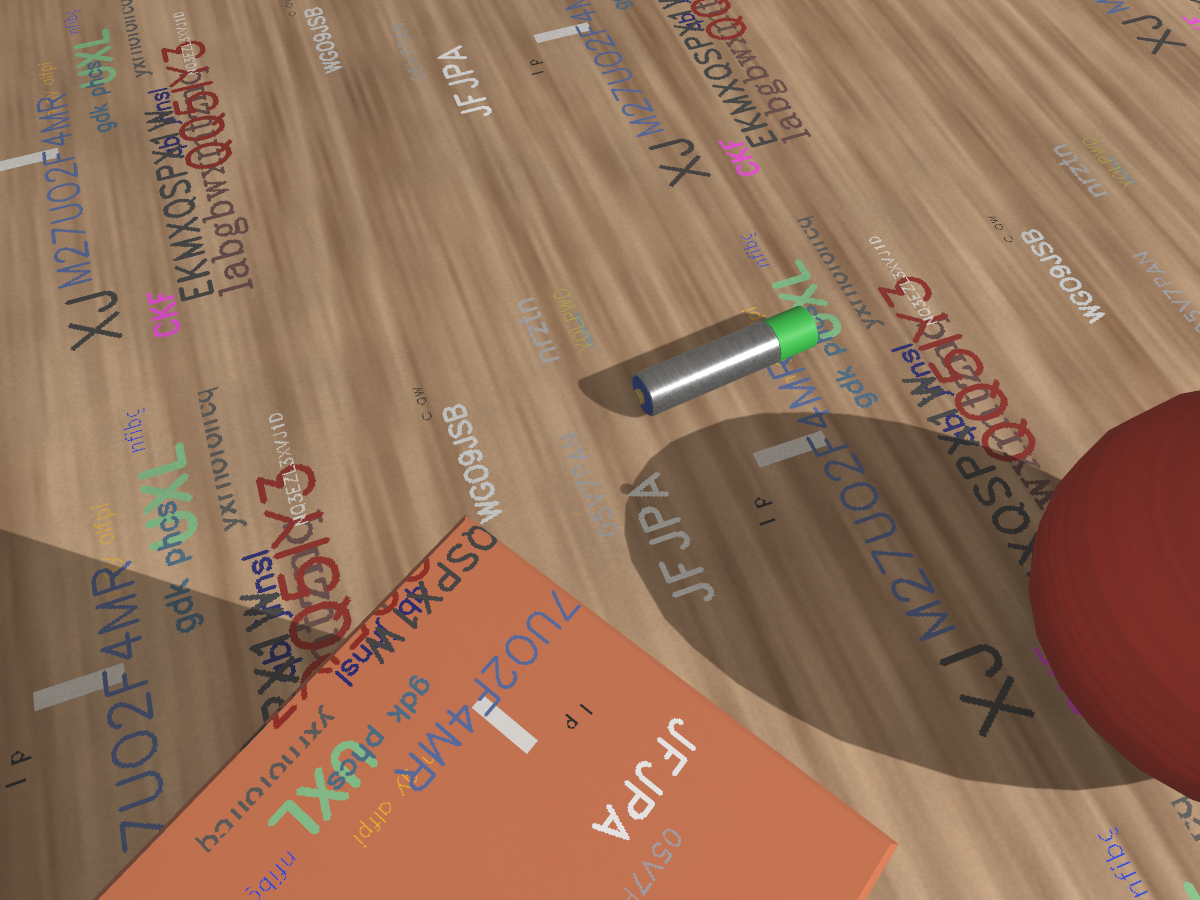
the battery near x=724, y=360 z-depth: 21.7 cm
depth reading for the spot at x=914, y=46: 28.7 cm
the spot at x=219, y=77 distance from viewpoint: 27.9 cm
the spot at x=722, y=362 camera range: 21.7 cm
